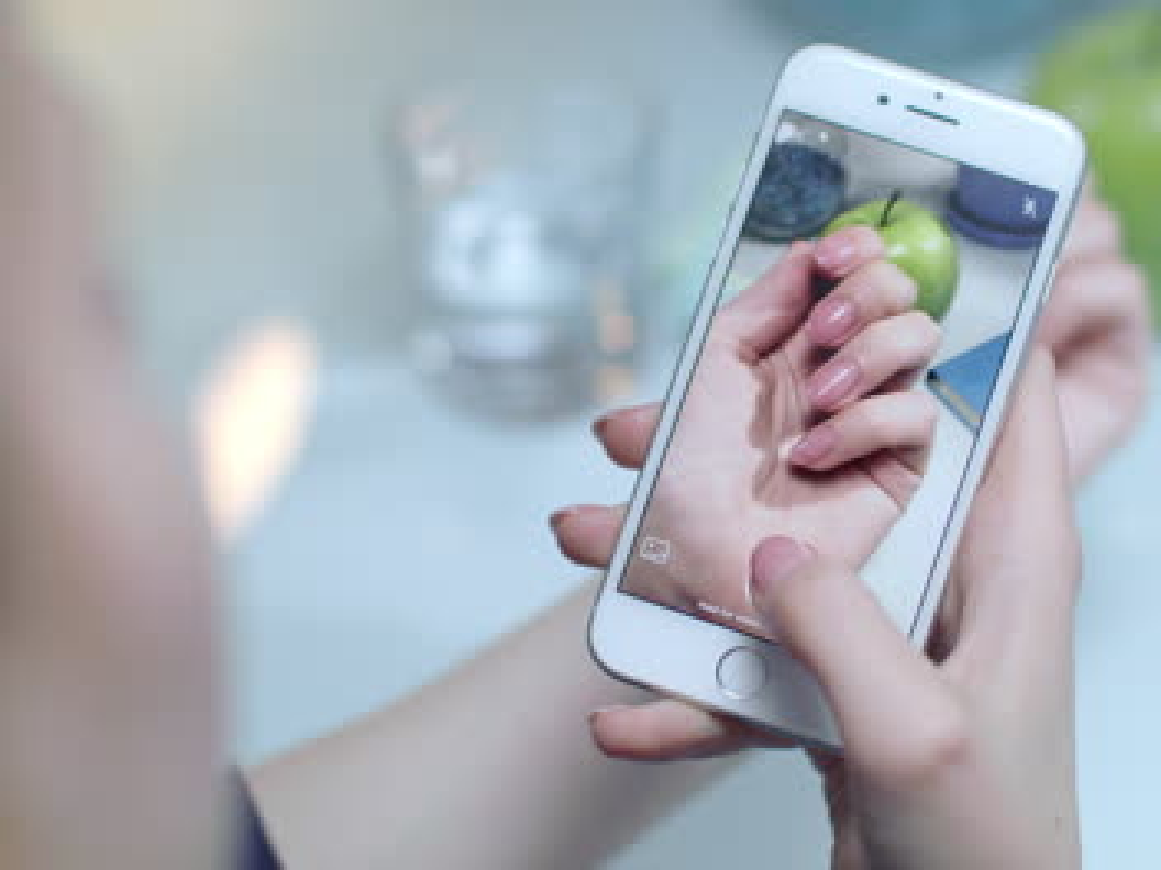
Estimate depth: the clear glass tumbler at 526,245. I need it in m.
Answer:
0.777 m
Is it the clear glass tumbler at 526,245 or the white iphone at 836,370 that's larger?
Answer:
The white iphone
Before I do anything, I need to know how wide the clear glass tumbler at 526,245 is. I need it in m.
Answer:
0.064 m
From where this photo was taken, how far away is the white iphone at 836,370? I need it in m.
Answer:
0.518 m
